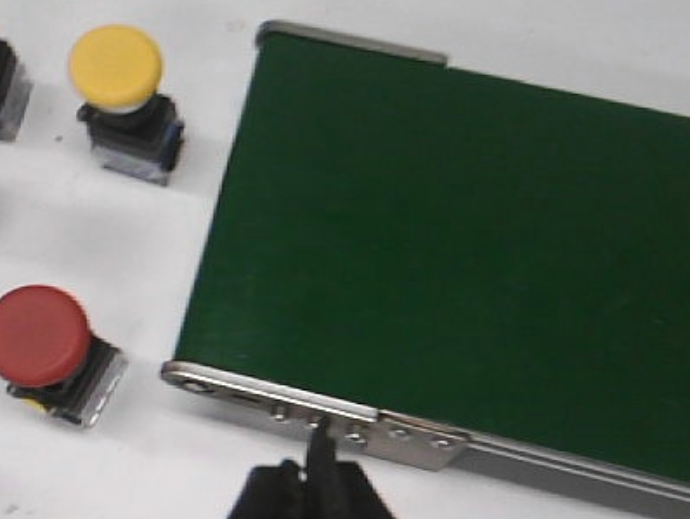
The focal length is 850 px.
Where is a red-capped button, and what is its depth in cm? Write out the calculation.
Location: (39, 328)
Edge pixels: (0, 300), (72, 372)
Apparent size = √((72 - 0)² + (372 - 300)²) = 102 px
Physical size ≈ 3.8 cm
Distance from the camera = focal length × physical size / apparent size = 850 × 3.8 / 102 = 31.7 cm
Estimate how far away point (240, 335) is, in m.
0.314
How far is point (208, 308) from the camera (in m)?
0.317
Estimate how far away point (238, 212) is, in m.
0.331
